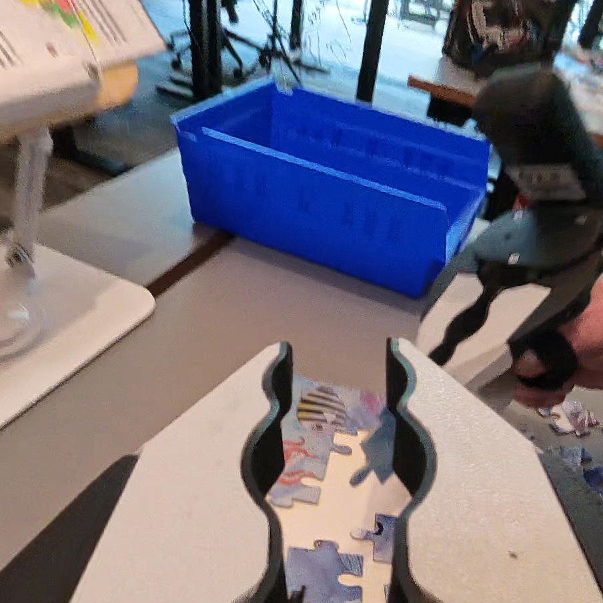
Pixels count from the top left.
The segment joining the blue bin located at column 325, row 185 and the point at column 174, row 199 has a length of 21.6 cm.
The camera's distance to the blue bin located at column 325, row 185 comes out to 52.5 cm.
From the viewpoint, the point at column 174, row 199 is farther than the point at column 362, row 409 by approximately 25.5 cm.
